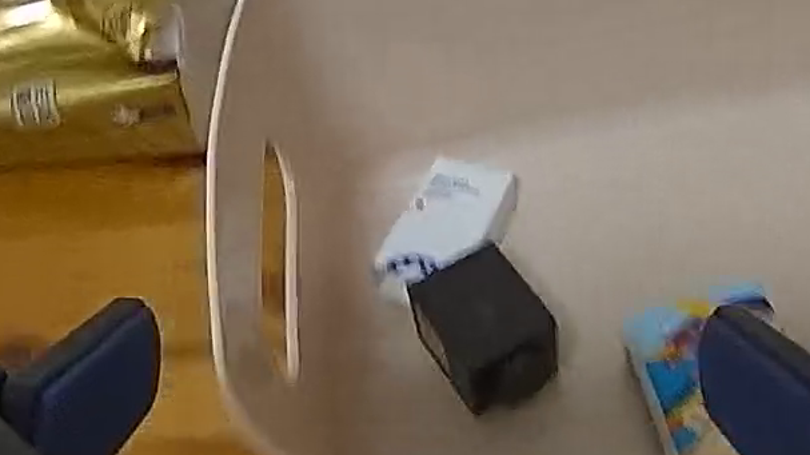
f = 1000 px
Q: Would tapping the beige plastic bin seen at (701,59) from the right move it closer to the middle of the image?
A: yes
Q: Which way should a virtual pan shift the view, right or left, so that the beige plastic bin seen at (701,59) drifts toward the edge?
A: left
